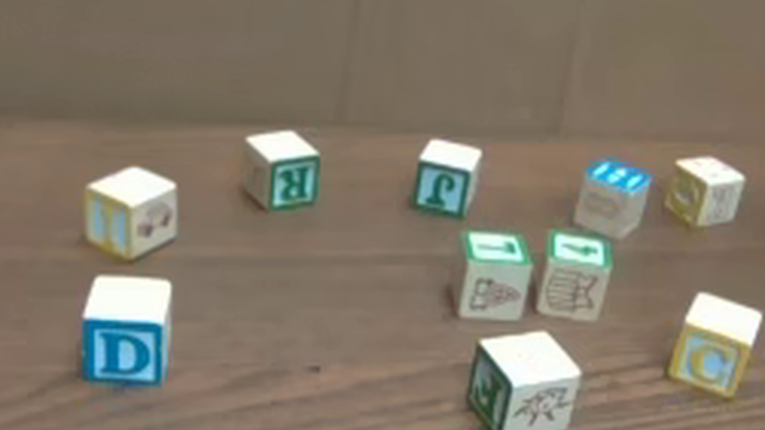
To place the block at (522, 394) at the cube at (129, 199), the robot would have to move it horizontally to the left in the image.
the on-screen vertical direction for getting the cube at (129, 199) to the block at (522, 394) is down
